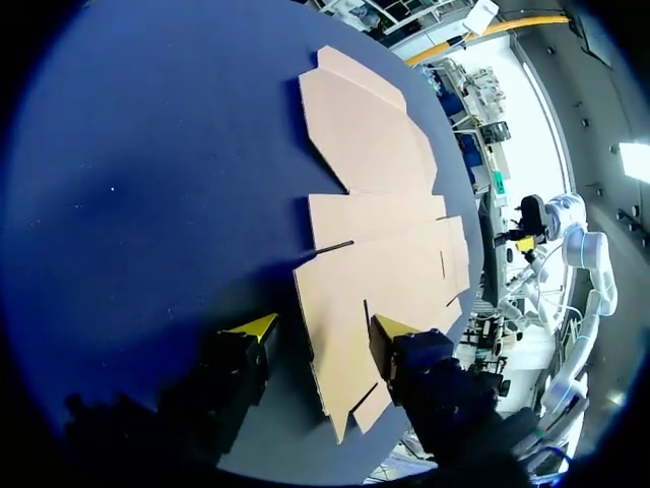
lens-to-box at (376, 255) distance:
181 millimeters
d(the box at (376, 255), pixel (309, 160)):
96 millimeters
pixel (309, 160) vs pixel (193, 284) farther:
pixel (309, 160)
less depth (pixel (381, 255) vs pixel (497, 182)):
pixel (381, 255)
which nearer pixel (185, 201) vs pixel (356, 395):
pixel (185, 201)
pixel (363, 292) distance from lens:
164 millimeters
